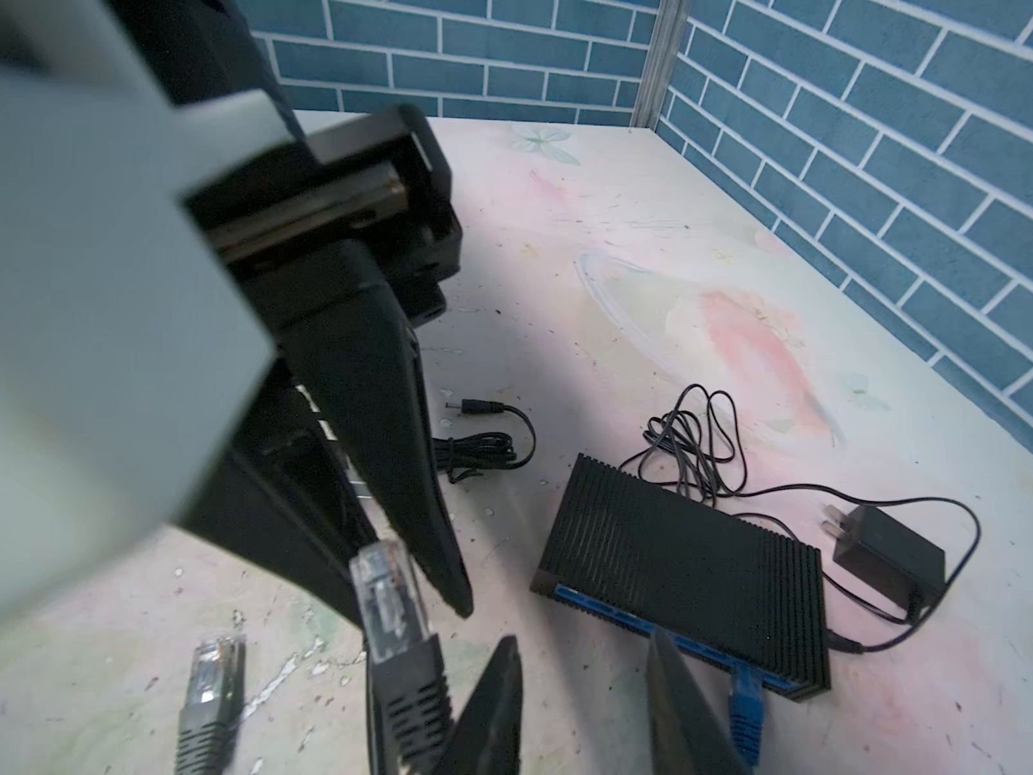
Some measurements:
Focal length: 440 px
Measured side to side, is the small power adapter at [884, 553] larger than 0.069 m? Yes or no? no
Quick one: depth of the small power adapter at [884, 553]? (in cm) 25.0 cm
